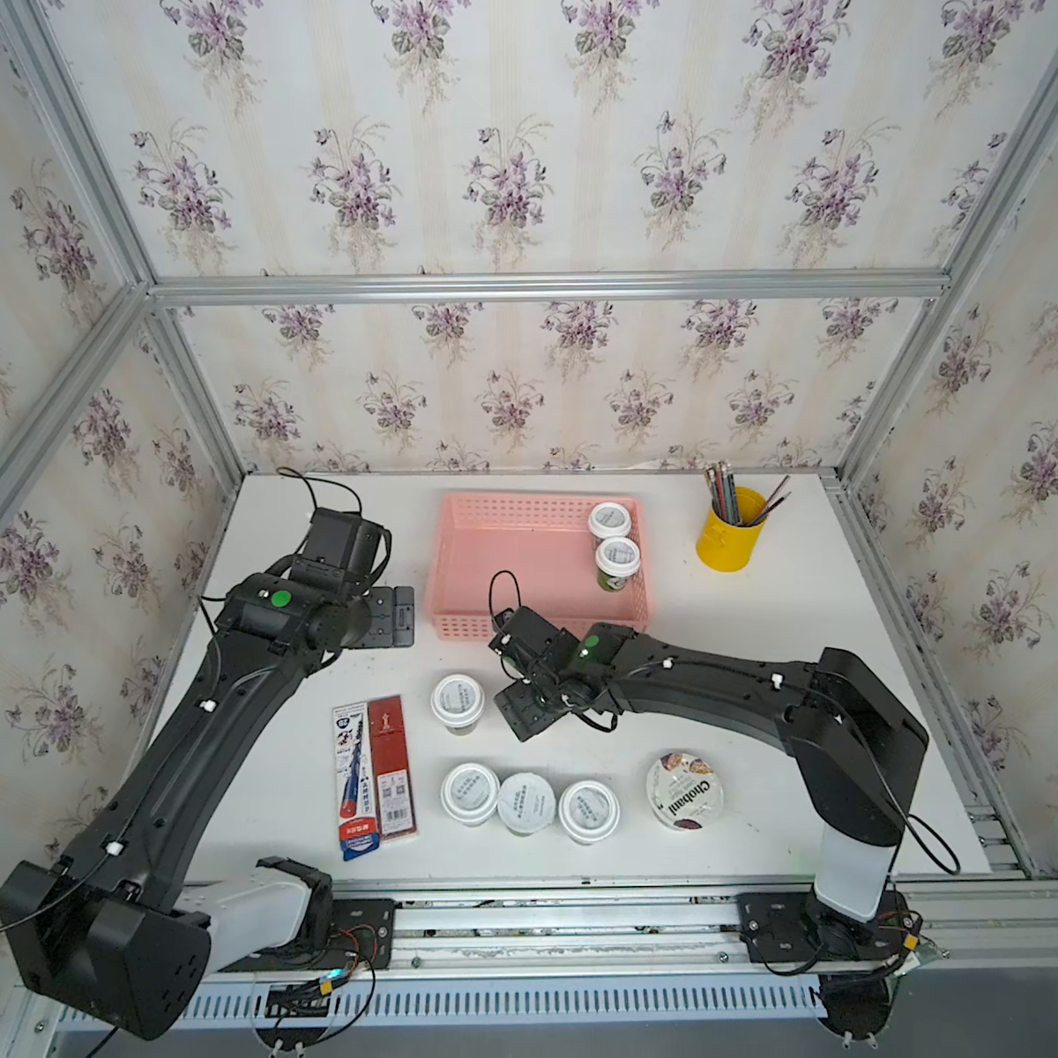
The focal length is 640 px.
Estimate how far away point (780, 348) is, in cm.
108.8
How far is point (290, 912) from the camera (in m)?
0.623
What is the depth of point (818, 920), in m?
0.678
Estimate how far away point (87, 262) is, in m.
0.852
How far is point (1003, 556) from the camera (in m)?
0.905
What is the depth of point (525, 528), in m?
1.135
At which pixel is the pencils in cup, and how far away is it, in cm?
(724, 488), 101.0 cm
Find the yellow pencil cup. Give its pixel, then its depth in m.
(719, 546), 1.032 m
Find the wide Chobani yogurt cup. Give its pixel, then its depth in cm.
(685, 791), 80.8 cm
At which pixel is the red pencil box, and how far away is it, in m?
(394, 788), 0.843 m
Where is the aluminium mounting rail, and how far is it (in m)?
(579, 936), 0.760 m
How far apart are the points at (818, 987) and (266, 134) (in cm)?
122.2
